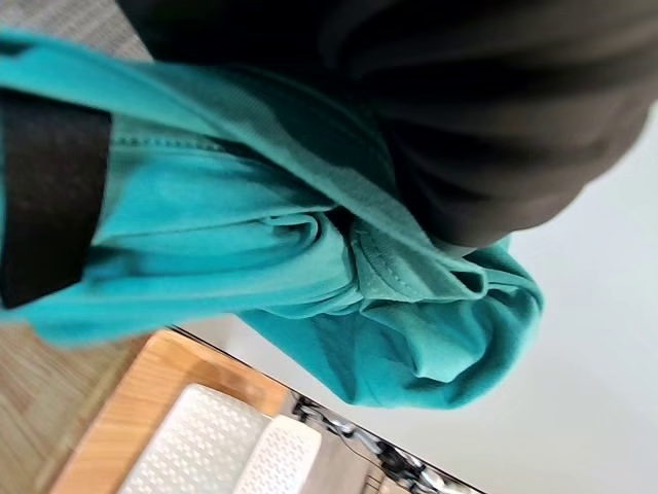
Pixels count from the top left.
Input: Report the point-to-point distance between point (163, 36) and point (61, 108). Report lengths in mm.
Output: About 48 mm apart.
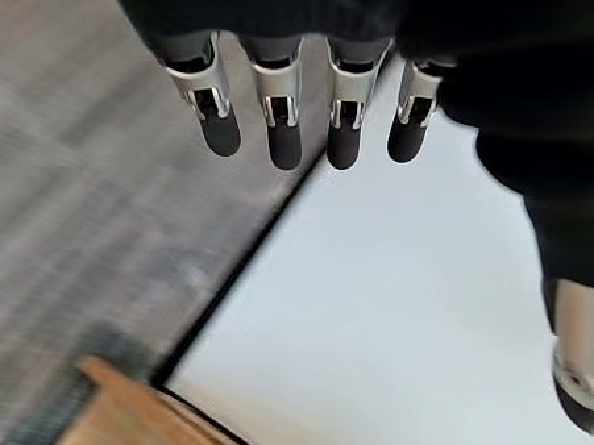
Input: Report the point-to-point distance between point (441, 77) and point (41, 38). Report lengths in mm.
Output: About 789 mm apart.
